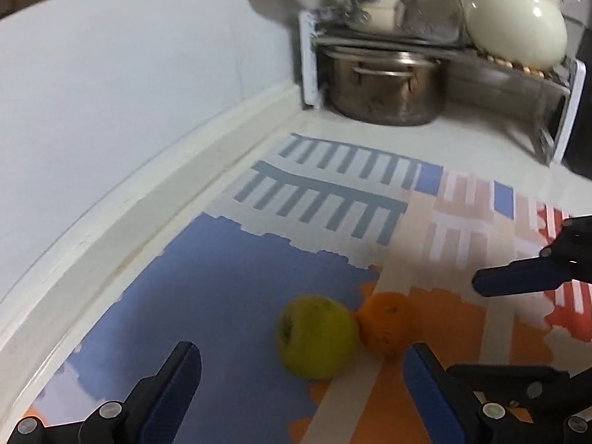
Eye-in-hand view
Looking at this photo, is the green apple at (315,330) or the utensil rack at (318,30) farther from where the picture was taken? The utensil rack
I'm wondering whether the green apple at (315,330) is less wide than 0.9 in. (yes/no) No
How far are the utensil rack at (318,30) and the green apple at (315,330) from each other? ~42.6 cm
